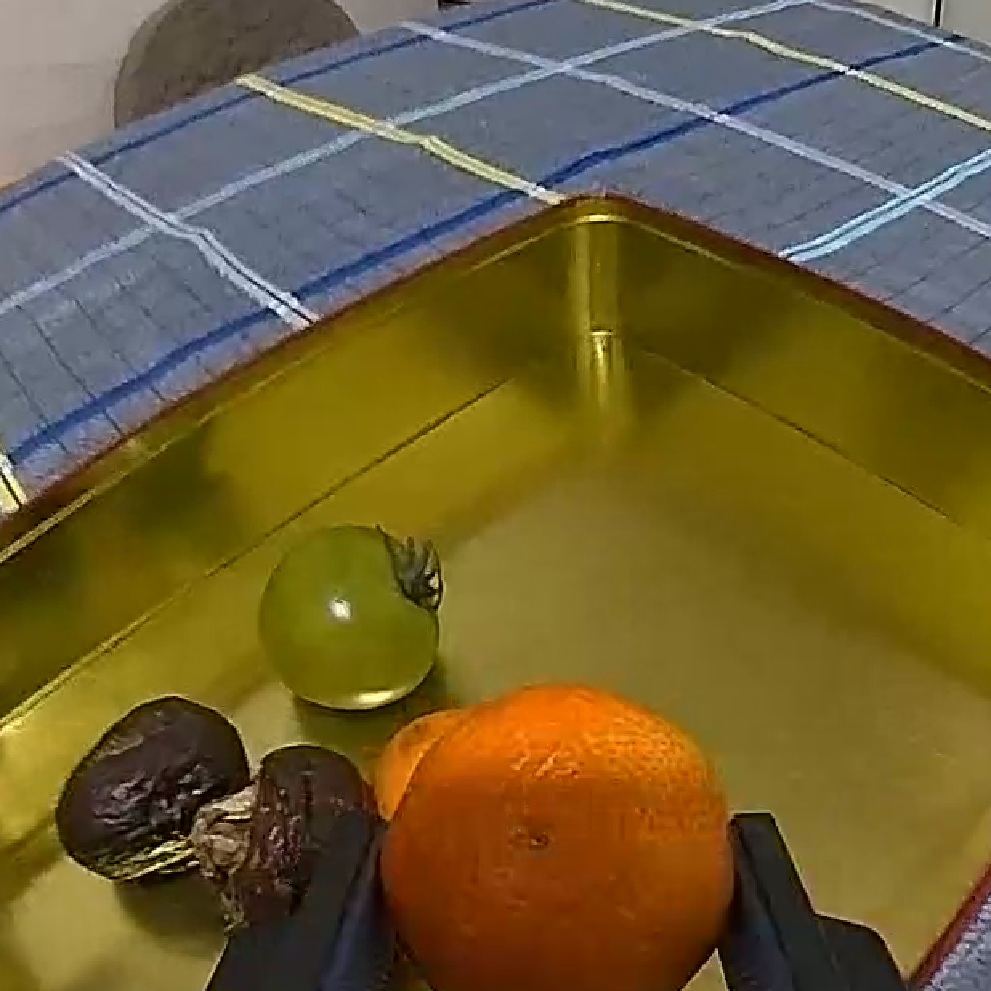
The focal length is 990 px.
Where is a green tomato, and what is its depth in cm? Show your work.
Position in the image: (348, 622)
Edge pixels: (349, 526), (349, 709)
Apparent span = 709 − 526 = 183 px
Physical span ≈ 3.6 cm
Depth = focal length × physical span ÷ apparent span = 990 × 3.6 ÷ 183 = 19.5 cm
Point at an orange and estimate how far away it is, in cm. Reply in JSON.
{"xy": [554, 861], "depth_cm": 9.6}
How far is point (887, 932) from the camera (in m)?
0.166
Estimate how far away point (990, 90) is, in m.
0.435
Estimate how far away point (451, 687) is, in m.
0.207
